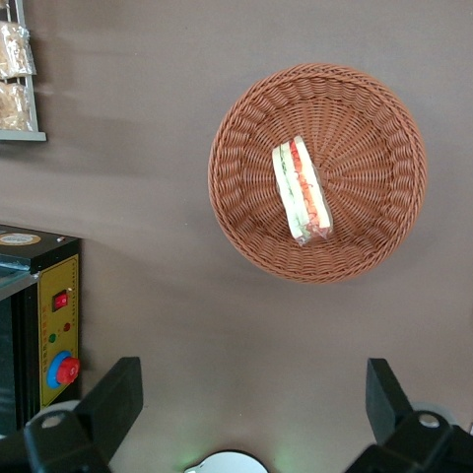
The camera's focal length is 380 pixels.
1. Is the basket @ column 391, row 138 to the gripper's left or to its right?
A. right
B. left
A.
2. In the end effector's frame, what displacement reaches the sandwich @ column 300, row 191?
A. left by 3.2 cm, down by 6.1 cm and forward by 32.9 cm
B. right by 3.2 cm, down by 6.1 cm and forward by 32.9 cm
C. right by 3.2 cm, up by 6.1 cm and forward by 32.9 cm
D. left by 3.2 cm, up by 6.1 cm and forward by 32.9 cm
C.
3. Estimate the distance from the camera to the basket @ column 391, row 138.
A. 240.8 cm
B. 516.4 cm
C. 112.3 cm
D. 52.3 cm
D.
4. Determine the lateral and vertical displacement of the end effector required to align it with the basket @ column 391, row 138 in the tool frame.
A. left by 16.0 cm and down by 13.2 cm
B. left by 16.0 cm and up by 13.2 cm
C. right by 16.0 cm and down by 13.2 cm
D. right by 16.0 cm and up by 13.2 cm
D.
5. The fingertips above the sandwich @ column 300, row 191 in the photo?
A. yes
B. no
B.
